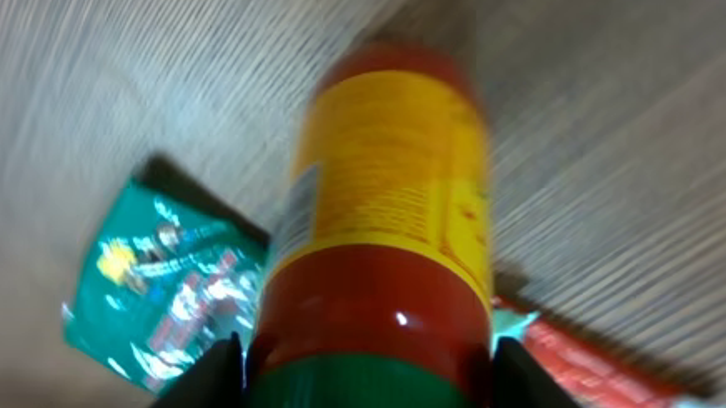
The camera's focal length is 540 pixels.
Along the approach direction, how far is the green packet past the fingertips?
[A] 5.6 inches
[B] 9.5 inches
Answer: A
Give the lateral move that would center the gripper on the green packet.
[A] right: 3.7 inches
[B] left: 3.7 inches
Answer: B
